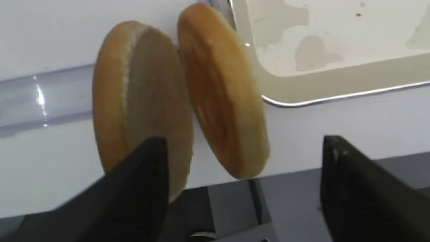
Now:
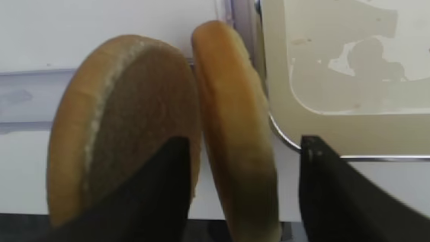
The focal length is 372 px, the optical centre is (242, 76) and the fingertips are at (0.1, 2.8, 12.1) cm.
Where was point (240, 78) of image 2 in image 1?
[227, 35]
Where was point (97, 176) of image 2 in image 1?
[131, 119]
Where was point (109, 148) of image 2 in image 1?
[134, 100]
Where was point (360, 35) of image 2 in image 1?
[304, 9]
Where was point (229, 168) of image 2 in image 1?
[229, 97]
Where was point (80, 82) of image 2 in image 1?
[108, 50]
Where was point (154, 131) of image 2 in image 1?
[160, 96]
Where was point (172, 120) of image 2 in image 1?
[170, 91]
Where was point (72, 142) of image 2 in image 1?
[111, 91]
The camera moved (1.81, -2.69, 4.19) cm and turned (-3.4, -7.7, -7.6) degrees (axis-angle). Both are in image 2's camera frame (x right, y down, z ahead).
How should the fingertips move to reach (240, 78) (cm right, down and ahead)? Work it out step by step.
In image 1: (227, 35)
Lens distortion: small
With the camera's turn undone = (227, 35) rotated by (3.4, 7.7, 7.6) degrees = (284, 14)
Disparity in y = 14 - 78 = -64 px
Pixels from centre = 14 - 76 = -62 px
Depth = (focal length × move down - pixels from centre × move ahead) / disparity = (372 × (-2.69) - (-62) × 4.19) / (-64) = (-1000.68 - (-259.78)) / (-64) = -740.9 / (-64) = 11.6 cm
Right of the camera = (x - centre x) × depth / focal length = (240 - 242) × 11.6 / 372 = -0.1 cm
Down from the camera = (y - centre y) × depth / focal length = (78 - 76) × 11.6 / 372 = 0.1 cm
From the fingertips = (right, down, depth) - fingertips = (-0.1, 0.1, 11.6) - (0.1, 2.8, 12.1) = (-0.2, -2.7, -0.5) cm
Would the fingertips close on that exact spot? no
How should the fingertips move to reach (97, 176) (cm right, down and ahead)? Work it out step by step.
In image 1: (131, 119)
Lens distortion: small
With the camera's turn undone = (131, 119) rotated by (3.4, 7.7, 7.6) degrees = (181, 85)
Disparity in y = 85 - 176 = -91 px
Pixels from centre = 85 - 76 = 9 px
Depth = (focal length × move down - pixels from centre × move ahead) / disparity = (372 × (-2.69) - 9 × 4.19) / (-91) = (-1000.68 - 37.71) / (-91) = -1038.39 / (-91) = 11.4 cm
Right of the camera = (x - centre x) × depth / focal length = (97 - 242) × 11.4 / 372 = -4.4 cm
Down from the camera = (y - centre y) × depth / focal length = (176 - 76) × 11.4 / 372 = 3.1 cm
From the fingertips = (right, down, depth) - fingertips = (-4.4, 3.1, 11.4) - (0.1, 2.8, 12.1) = (-4.5, 0.3, -0.7) cm
Would the fingertips close on that exact spot? maybe
